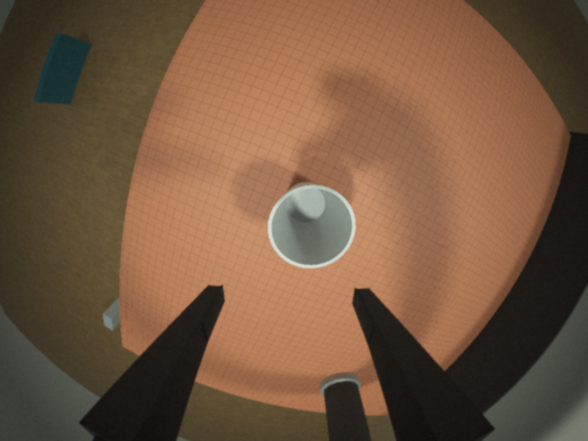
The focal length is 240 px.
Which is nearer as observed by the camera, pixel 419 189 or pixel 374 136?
pixel 374 136

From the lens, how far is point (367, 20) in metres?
0.230

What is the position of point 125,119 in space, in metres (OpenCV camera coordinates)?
(-1.007, -0.601, 1.063)

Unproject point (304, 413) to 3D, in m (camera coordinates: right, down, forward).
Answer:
(0.113, 2.077, 1.928)

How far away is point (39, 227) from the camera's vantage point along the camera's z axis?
1.255m

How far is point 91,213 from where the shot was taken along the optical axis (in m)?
1.232

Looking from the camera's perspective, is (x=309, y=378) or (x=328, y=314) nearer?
(x=328, y=314)

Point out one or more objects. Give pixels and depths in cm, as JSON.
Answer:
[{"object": "cup", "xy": [311, 225], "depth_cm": 30.1}]

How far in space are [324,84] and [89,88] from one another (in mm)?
1728

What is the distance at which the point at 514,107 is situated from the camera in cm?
25.6

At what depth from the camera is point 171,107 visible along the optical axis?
264mm

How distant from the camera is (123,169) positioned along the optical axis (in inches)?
45.45

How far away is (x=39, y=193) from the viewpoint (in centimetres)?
116.2

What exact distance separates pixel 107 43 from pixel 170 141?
1.622 meters

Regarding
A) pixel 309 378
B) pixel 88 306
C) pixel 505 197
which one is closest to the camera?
pixel 505 197

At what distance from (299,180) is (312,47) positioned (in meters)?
0.180

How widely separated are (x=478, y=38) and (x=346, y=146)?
0.330m

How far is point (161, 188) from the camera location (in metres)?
0.298
